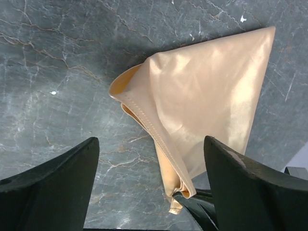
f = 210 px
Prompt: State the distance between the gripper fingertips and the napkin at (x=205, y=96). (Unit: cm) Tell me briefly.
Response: 15.6 cm, roughly.

